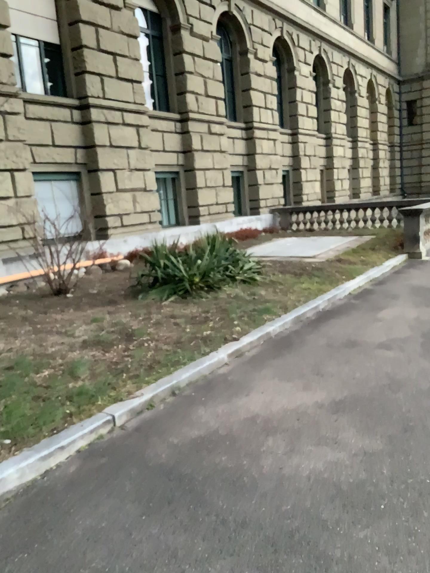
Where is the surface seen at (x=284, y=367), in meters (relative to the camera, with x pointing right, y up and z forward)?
(0.63, -0.78, 4.30)

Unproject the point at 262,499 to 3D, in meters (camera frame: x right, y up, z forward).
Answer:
(0.25, -1.13, 2.47)

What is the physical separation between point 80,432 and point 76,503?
0.67 meters

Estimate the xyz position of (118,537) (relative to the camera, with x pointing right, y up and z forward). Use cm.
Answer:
(-45, -121, 226)

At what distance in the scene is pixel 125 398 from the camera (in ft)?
11.8

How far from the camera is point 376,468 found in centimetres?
269

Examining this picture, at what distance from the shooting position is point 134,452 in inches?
118

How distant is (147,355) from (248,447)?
5.59 feet

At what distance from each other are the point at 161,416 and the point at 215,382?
710 millimetres

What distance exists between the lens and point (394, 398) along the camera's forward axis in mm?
3508

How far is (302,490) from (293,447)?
0.43m

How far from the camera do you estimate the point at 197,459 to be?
2.88 meters

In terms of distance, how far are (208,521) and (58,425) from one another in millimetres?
1364

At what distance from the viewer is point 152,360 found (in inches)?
171

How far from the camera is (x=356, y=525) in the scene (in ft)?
7.38

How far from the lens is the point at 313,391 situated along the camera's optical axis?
3729 millimetres

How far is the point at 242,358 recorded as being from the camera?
4.60 meters
